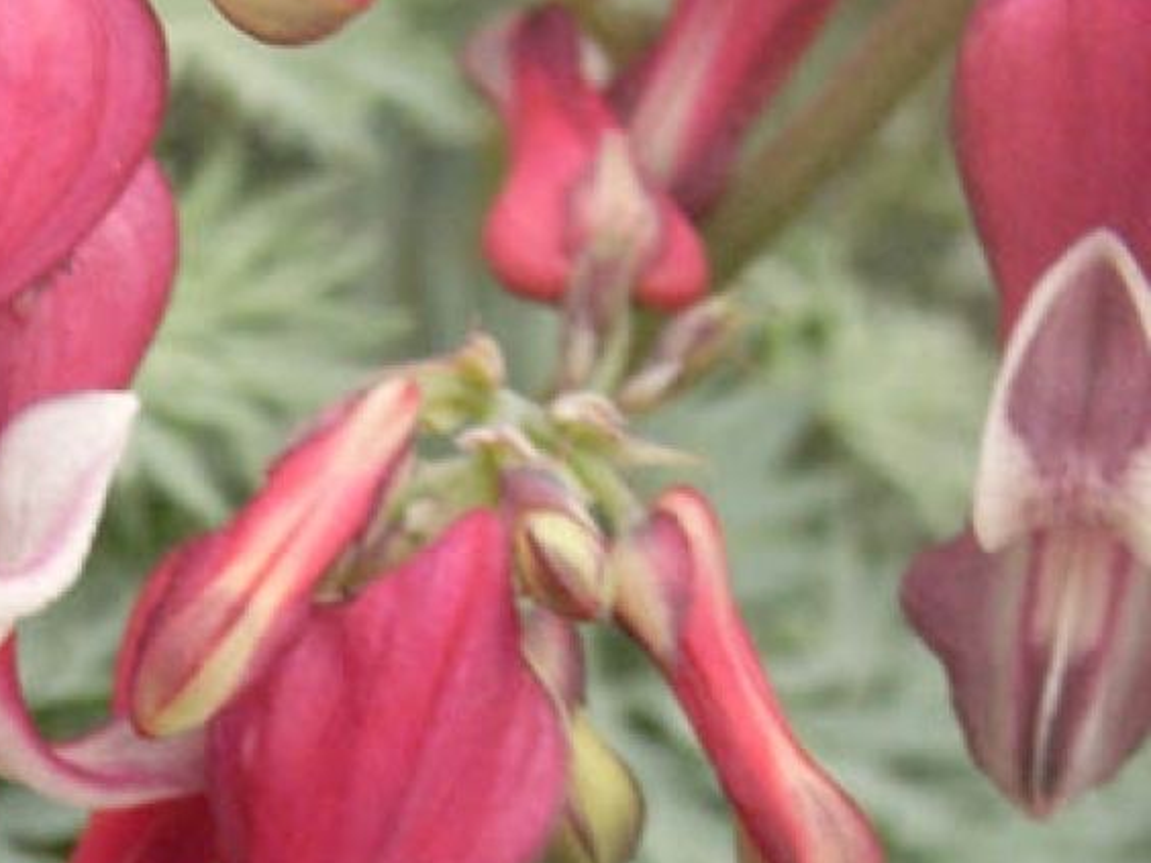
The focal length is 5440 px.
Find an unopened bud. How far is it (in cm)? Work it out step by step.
Location: (262, 568)
Edges: (131, 723), (413, 384)
Apparent size = √((413 - 131)² + (723 - 384)²) = 441 px
Actual size ≈ 1.1 cm
Distance from the camera = focal length × actual size / apparent size = 5440 × 1.1 / 441 = 13.6 cm
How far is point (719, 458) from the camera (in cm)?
21.4
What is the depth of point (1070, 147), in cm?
14.5
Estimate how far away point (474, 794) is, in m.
0.141
